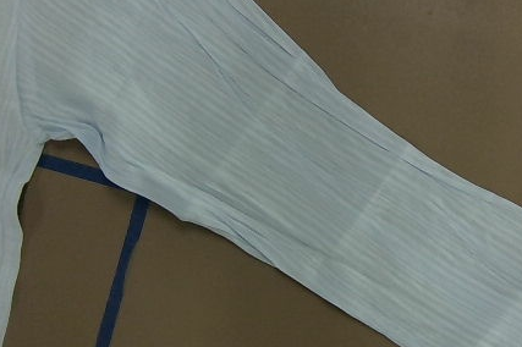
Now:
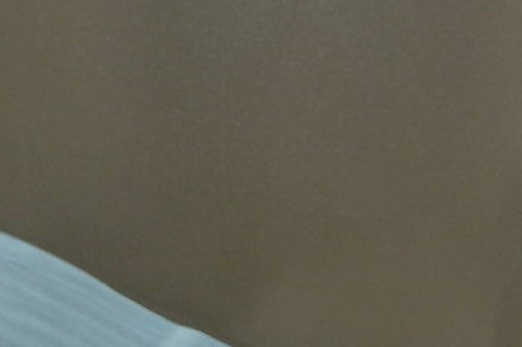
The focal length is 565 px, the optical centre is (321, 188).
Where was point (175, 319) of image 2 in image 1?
out of view
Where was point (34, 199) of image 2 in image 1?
[517, 185]
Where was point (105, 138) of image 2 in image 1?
out of view
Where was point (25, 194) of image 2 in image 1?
[513, 183]
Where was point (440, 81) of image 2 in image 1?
out of view
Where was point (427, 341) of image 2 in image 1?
out of view
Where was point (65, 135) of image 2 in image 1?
out of view
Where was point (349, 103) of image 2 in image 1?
out of view
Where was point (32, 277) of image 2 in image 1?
[514, 215]
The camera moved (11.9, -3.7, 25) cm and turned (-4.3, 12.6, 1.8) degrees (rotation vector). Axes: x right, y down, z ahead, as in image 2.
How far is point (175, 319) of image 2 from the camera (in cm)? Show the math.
In image 1: out of view, so can't triangulate
Depth by eye ~ 15.4 cm
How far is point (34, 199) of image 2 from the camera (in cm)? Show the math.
In image 1: (517, 185)
Lens distortion: small
Corrected for the turn = (517, 185) rotated by (4.3, -12.6, -1.8) degrees = (385, 140)
Shift in x = 385 - 34 = 351 px
Pixels from centre = 385 - 321 = 64 px
Depth = (focal length * move right - pixels from centre * move ahead) / shift = (565 * 11.9 - 64 * 25) / 351 = (6723.5 - 1600) / 351 = 5123.5 / 351 = 14.6 cm
